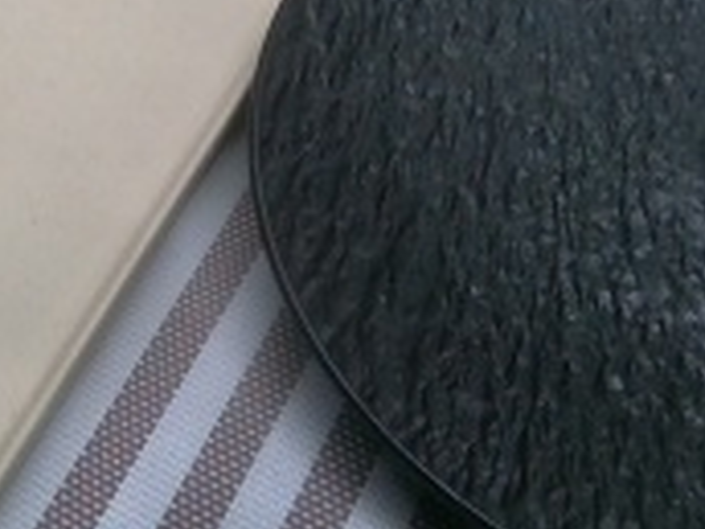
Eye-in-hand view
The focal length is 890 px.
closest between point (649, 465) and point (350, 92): Point (649, 465)
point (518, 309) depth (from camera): 0.195 m
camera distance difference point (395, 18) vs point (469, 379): 0.039 m
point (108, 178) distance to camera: 0.221 m
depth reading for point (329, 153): 0.206 m
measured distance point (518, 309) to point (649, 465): 0.038 m
